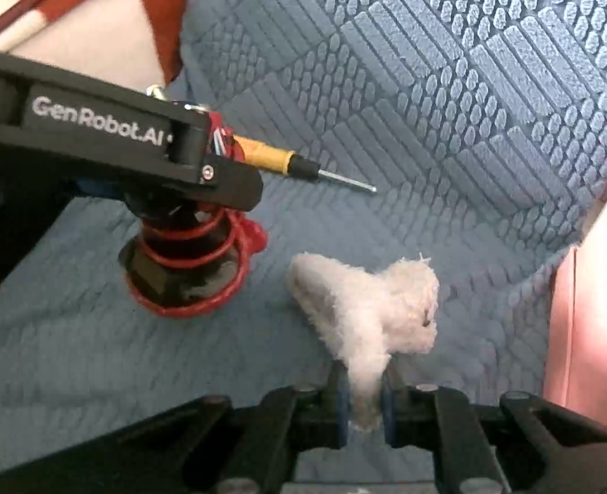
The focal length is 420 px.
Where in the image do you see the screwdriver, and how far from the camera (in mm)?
(293, 165), 294 mm

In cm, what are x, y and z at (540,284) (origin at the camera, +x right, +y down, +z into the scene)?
(15.1, 2.2, 23.3)

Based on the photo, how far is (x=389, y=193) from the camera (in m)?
0.286

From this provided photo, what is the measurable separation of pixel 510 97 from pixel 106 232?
0.272 metres

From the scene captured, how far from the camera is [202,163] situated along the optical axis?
0.150m

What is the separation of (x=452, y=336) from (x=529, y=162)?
120mm

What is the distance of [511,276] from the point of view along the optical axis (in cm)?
24.0

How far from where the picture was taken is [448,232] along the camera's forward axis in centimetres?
26.3

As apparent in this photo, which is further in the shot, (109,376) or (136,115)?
(109,376)

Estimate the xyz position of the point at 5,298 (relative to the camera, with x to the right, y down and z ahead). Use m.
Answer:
(-0.203, 0.029, 0.225)

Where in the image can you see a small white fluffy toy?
[376, 305]

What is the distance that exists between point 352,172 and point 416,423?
229 mm

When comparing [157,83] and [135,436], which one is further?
[157,83]

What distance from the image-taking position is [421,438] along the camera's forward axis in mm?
86

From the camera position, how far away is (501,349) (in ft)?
0.683

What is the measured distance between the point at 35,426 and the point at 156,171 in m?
0.159

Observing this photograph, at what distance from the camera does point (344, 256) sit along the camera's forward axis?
250 mm

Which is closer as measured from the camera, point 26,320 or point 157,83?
point 26,320

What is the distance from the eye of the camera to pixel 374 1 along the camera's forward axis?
0.734 feet
